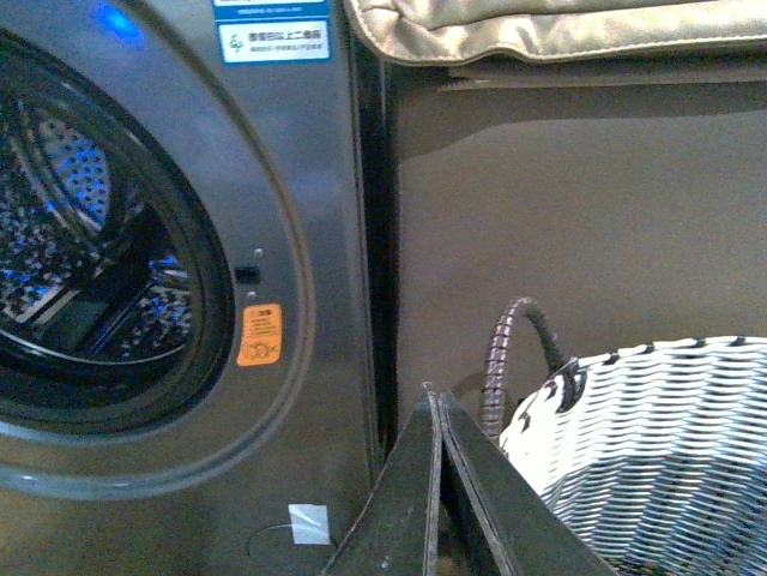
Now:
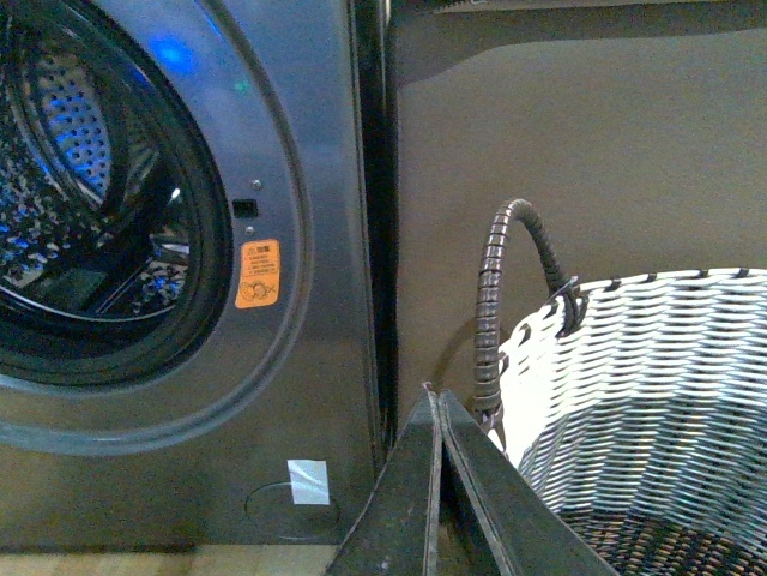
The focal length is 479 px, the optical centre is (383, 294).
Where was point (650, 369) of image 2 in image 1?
[646, 429]
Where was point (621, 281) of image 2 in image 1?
[619, 354]
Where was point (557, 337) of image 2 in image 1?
[556, 413]
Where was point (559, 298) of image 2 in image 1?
[558, 377]
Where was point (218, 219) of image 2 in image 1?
[220, 281]
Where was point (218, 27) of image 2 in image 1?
[221, 109]
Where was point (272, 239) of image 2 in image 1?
[274, 303]
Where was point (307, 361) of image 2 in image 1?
[308, 415]
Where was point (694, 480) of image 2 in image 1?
on the gripper
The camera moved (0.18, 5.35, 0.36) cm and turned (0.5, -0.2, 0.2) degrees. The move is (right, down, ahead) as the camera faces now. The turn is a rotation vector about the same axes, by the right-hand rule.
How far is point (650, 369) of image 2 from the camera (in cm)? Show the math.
Match in image 1: (646, 429)
Lens distortion: small
Without the rotation = (646, 429) rotated by (-0.5, 0.2, -0.2) degrees = (649, 433)
Shift in y = 433 - 369 = 64 px
Pixels from centre = 433 - 294 = 139 px
Depth = (focal length * move down - pixels from centre * move ahead) / shift = (479 * 5.35 - 139 * 0.36) / 64 = (2562.65 - 50.04) / 64 = 2512.61 / 64 = 39.3 cm
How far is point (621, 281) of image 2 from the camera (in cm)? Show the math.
Match in image 1: (619, 354)
Lens distortion: small
Without the rotation = (619, 354) rotated by (-0.5, 0.2, -0.2) degrees = (622, 358)
Shift in y = 358 - 281 = 77 px
Pixels from centre = 358 - 294 = 64 px
Depth = (focal length * move down - pixels from centre * move ahead) / shift = (479 * 5.35 - 64 * 0.36) / 77 = (2562.65 - 23.04) / 77 = 2539.61 / 77 = 33.0 cm
